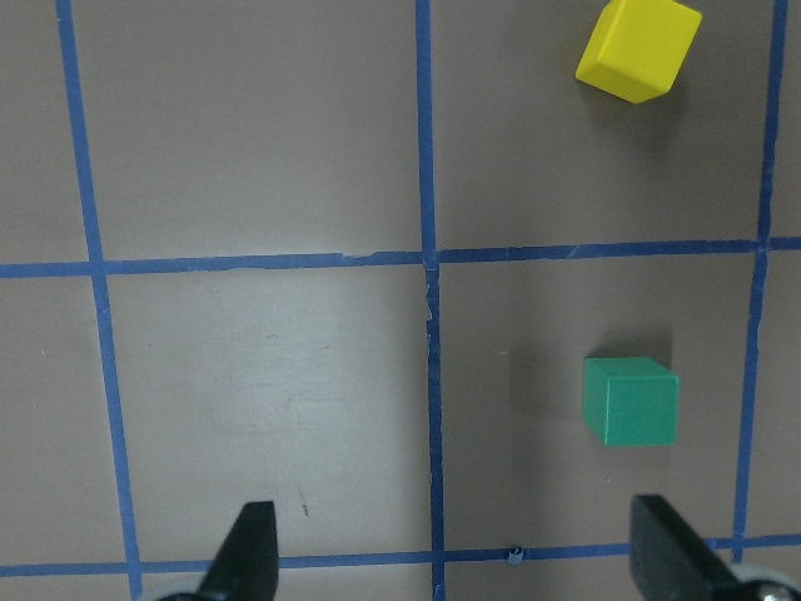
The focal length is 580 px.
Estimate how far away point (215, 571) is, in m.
0.113
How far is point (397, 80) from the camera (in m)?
0.400
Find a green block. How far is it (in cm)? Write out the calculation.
Location: (630, 393)
Opposite edges: (583, 401), (677, 401)
Size in the image = 677 - 583 = 94 px
Actual size ~ 6.5 cm
Depth = focal length * actual size / size in the image = 580 * 6.5 / 94 = 40.1 cm
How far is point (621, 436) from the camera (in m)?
0.396
